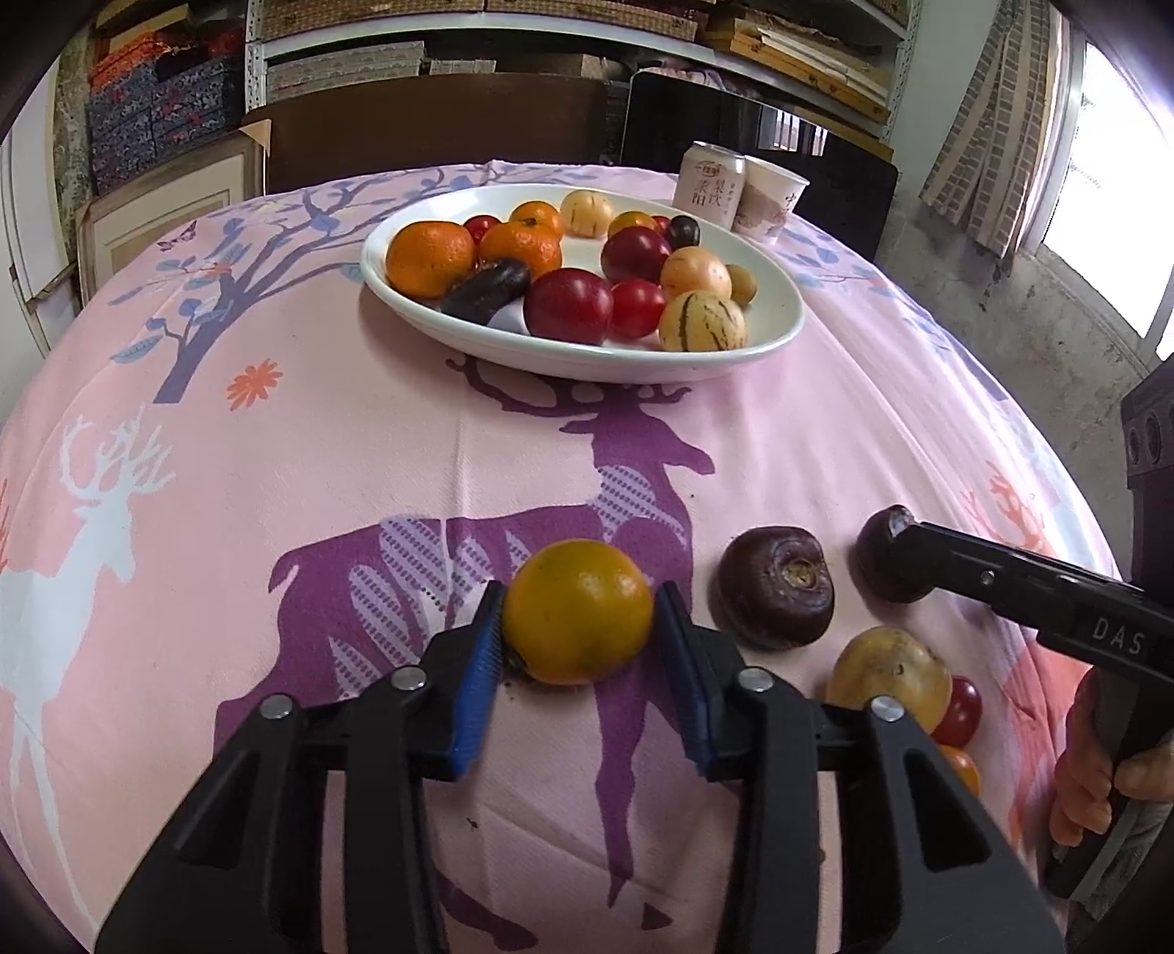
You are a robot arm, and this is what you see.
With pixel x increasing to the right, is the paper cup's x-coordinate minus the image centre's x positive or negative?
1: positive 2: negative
1
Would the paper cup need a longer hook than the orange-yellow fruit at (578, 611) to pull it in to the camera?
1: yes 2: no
1
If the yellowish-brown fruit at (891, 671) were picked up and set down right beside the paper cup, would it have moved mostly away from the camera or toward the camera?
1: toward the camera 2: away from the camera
2
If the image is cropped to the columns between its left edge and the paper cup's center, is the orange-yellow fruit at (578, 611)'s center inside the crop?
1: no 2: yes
2
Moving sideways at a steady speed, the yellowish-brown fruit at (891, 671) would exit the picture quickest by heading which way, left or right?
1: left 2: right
2
